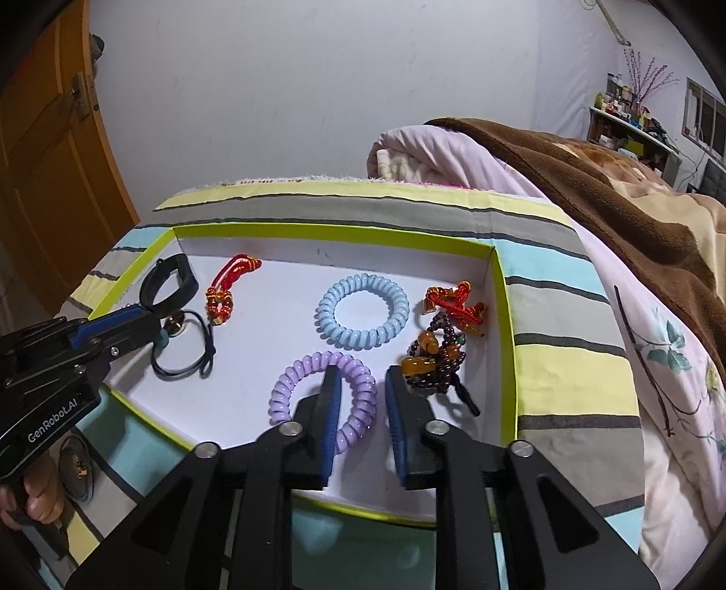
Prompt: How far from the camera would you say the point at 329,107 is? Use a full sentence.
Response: The point at 329,107 appears at a camera distance of 94.1 cm.

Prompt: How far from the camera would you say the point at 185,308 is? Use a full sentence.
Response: The point at 185,308 appears at a camera distance of 18.2 cm.

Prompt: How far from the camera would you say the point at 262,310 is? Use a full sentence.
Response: The point at 262,310 appears at a camera distance of 17.6 cm.

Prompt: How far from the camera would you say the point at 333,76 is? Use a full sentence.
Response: The point at 333,76 appears at a camera distance of 84.1 cm.

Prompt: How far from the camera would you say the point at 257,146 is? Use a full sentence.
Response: The point at 257,146 appears at a camera distance of 98.0 cm.

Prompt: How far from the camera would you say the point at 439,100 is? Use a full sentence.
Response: The point at 439,100 appears at a camera distance of 100.3 cm.

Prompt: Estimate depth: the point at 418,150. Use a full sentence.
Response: The image puts the point at 418,150 at a depth of 46.2 cm.

